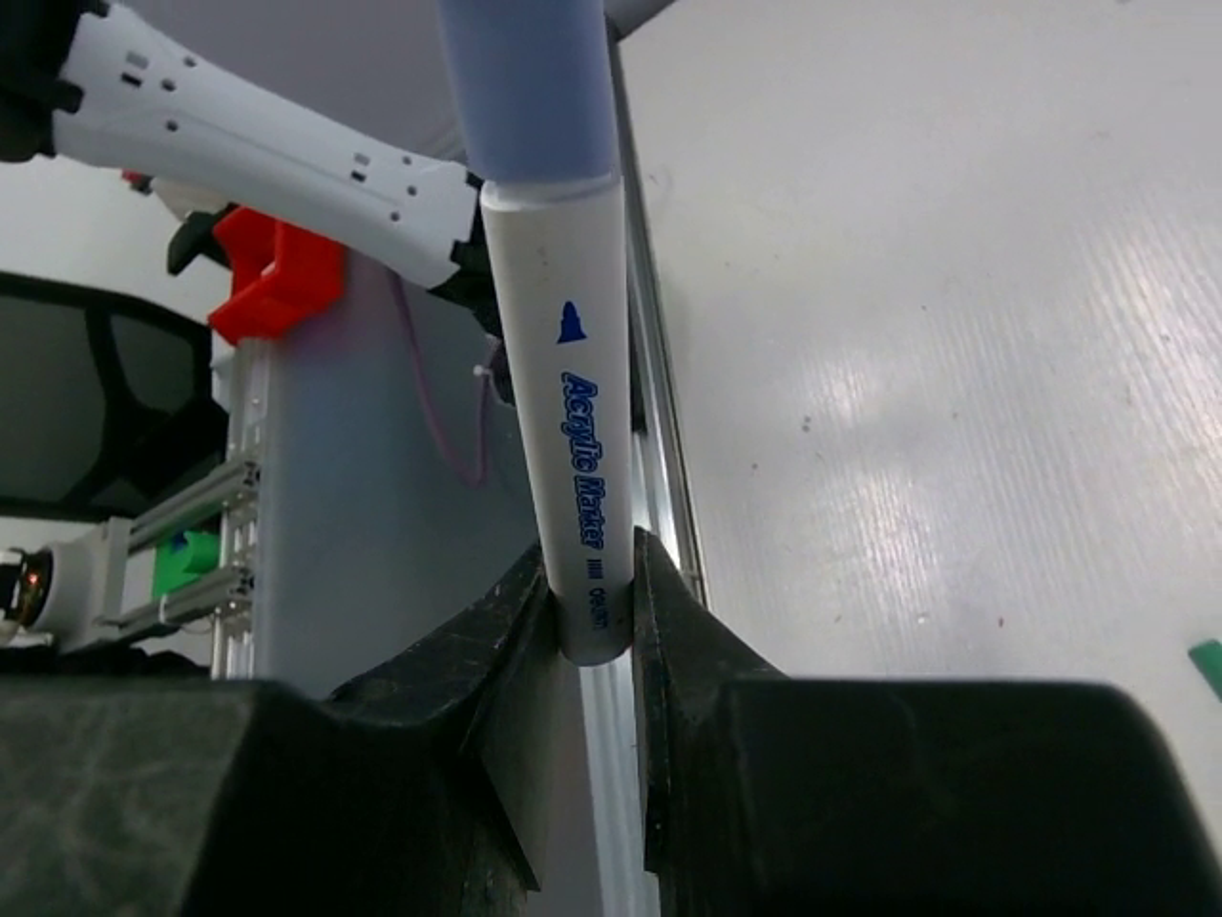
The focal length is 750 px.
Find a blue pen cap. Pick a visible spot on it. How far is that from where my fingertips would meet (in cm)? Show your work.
Where the fingertips would meet: pixel (599, 548), depth ≈ 14.9 cm
Blue pen cap: pixel (527, 58), depth ≈ 6.6 cm
Forward = object depth − fingertip depth = 6.6 − 14.9 = -8.3 cm
Right of the fingertips ≈ -0.3 cm
Down from the fingertips ≈ -5.4 cm
Total distance = √(forward² + right² + down²) = √((-8.3)² + (-0.3)² + (-5.4)²) = 9.9 cm
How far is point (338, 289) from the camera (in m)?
0.795
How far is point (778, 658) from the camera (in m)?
0.425
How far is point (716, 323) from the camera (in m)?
0.507
